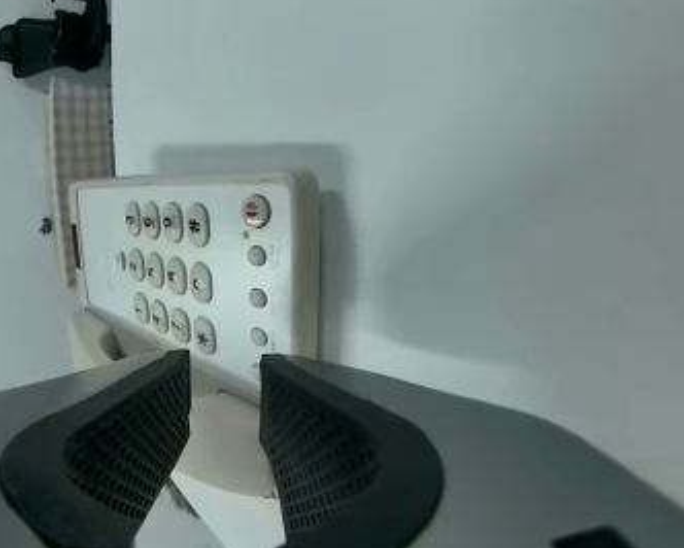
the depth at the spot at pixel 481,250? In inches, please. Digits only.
4.2

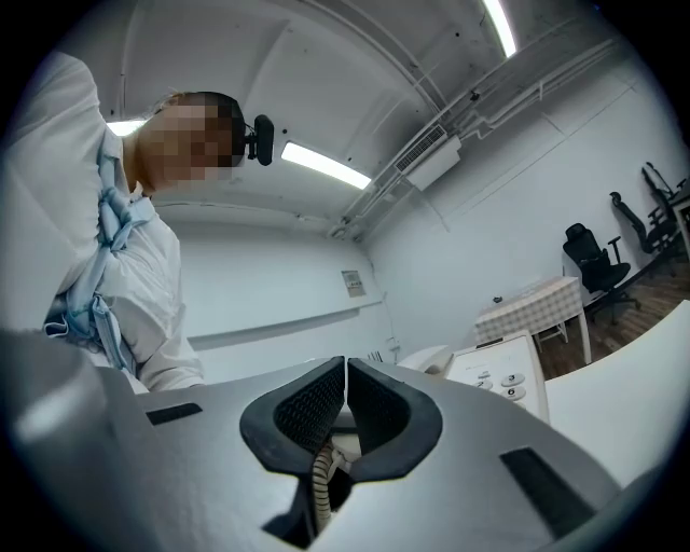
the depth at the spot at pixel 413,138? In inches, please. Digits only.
59.9

